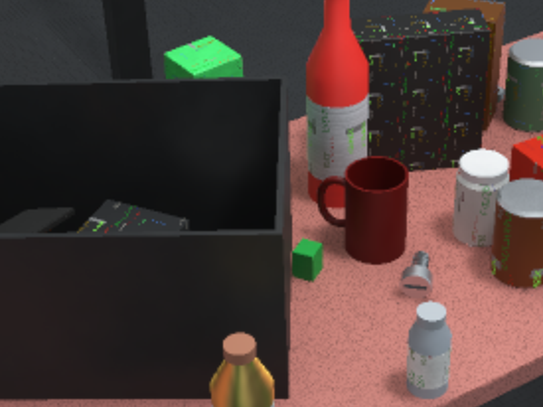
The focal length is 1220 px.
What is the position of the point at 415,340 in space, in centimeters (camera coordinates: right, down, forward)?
(14.7, 14.0, 125.2)

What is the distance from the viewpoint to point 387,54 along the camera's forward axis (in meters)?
1.52

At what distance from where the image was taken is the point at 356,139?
4.979 ft

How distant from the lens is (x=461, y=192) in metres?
1.46

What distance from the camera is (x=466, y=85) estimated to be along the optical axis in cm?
156.2

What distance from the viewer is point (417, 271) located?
1401mm

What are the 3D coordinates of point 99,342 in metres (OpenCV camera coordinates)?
(-0.178, 0.144, 1.255)

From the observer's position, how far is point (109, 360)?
126.9 centimetres

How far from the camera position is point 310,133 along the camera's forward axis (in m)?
1.53

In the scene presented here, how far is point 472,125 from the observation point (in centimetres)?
159.8
